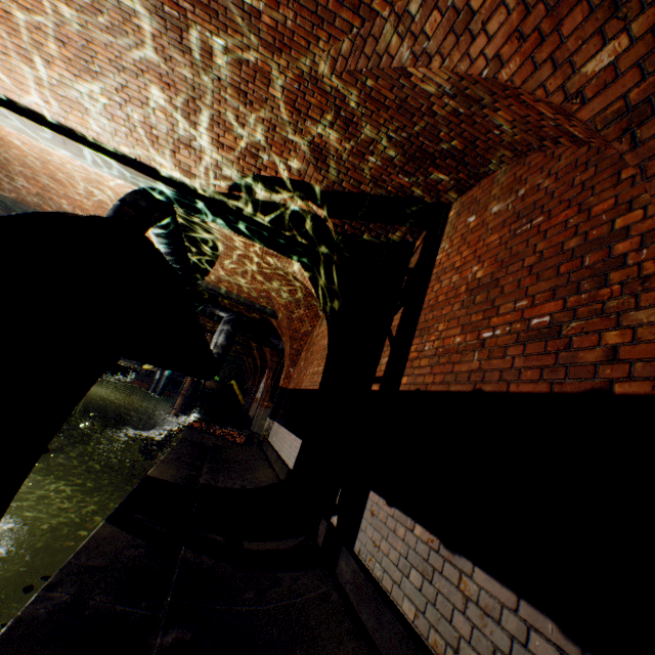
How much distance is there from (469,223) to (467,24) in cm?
178

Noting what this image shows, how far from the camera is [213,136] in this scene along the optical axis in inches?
173

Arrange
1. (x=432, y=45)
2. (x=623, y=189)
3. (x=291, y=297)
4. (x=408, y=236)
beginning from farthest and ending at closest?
1. (x=291, y=297)
2. (x=408, y=236)
3. (x=432, y=45)
4. (x=623, y=189)

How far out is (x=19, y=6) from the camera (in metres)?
3.60

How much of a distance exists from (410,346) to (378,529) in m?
1.83

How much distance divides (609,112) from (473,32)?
1.09 m

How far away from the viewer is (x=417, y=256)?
4602 mm

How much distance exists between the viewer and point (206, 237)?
25.7ft

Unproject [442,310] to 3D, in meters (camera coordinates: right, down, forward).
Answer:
(1.18, -0.17, 3.36)

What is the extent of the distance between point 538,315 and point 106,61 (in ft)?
17.5

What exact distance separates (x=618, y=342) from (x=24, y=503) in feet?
64.4

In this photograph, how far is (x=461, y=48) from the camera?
7.38 feet

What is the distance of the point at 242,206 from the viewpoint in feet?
17.6

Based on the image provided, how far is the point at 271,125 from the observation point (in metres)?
3.97

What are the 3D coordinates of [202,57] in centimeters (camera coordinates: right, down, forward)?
(-132, -285, 346)

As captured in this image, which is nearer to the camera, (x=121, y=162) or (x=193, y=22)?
(x=193, y=22)

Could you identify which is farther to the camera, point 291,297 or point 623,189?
point 291,297

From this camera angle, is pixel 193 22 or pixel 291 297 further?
pixel 291 297

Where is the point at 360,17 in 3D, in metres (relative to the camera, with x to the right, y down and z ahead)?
(0.26, -2.43, 2.57)

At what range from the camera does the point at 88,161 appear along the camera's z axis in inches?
210

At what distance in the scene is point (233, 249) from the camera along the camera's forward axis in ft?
25.9

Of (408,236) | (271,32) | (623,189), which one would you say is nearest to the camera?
(623,189)

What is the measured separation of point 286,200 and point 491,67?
3.34 m
